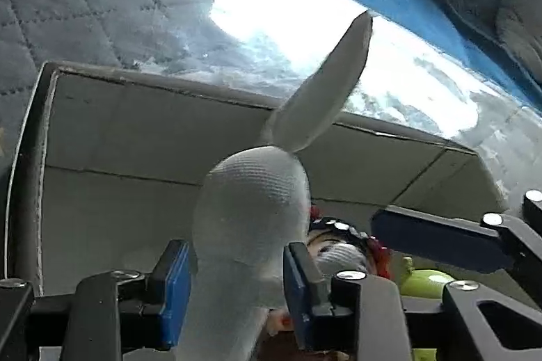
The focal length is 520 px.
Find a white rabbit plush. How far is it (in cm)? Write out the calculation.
Location: (254, 197)
Opposite edges: (205, 178), (308, 213)
Size in pixels = √((308 - 205)² + (213 - 178)²) = 109 px
True size ≈ 4.3 cm
Distance from the camera = focal length × true size / size in pixels = 520 × 4.3 / 109 = 20.5 cm
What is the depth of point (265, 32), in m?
0.42
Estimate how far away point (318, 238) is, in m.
0.24
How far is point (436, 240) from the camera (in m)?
0.18
